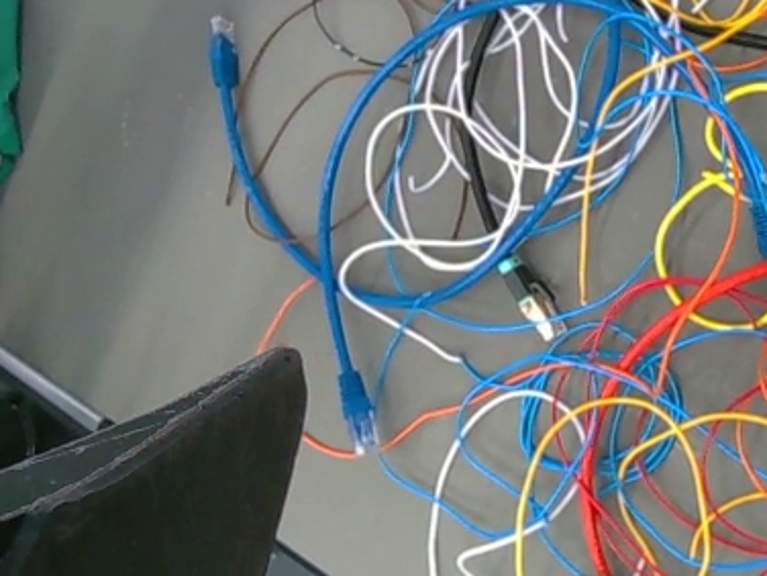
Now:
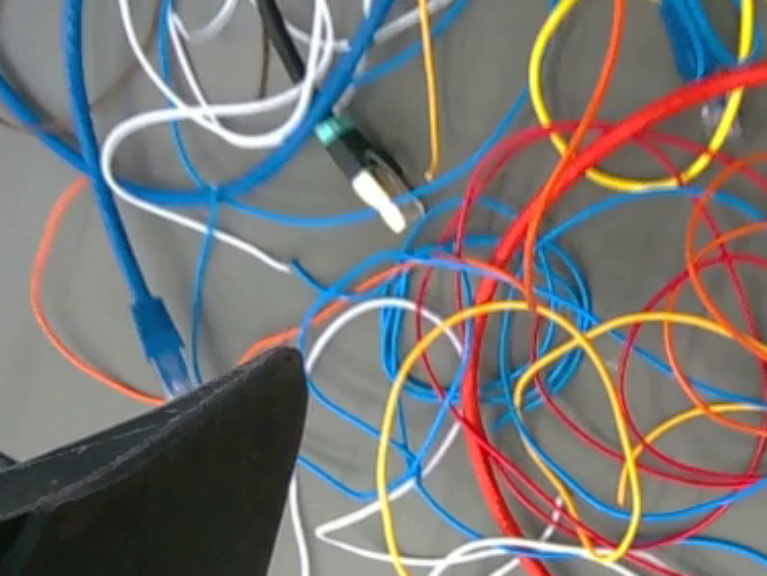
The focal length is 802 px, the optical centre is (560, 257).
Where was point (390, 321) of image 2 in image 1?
[529, 407]
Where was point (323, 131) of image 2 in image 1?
[503, 265]
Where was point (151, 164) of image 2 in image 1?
[365, 275]
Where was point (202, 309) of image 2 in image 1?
[385, 383]
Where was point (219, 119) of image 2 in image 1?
[422, 249]
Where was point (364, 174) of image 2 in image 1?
[528, 298]
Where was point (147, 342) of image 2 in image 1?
[346, 403]
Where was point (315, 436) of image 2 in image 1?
[458, 491]
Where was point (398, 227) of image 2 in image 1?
[548, 338]
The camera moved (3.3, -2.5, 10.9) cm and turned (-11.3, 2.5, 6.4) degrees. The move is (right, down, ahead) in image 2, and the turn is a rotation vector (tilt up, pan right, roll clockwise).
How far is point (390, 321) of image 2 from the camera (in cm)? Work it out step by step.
Match in image 1: (529, 407)
Lens distortion: small
Without the rotation = (529, 407) rotated by (11.3, -2.5, -6.4) degrees = (503, 252)
Shift in x = 503 − 390 = 113 px
Pixels from centre = 503 − 560 = -57 px
Depth = (focal length × move right − pixels from centre × move ahead) / shift = (802 × 3.3 − (-57) × 10.9) / 113 = (2646.6 − (-621.3)) / 113 = 3267.9 / 113 = 28.9 cm
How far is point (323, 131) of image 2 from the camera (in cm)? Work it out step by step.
Match in image 1: (503, 265)
Lens distortion: small
Without the rotation = (503, 265) rotated by (11.3, -2.5, -6.4) degrees = (459, 114)
Shift in x = 459 − 323 = 136 px
Pixels from centre = 459 − 560 = -101 px
Depth = (focal length × move right − pixels from centre × move ahead) / shift = (802 × 3.3 − (-101) × 10.9) / 136 = (2646.6 − (-1100.9)) / 136 = 3747.5 / 136 = 27.6 cm
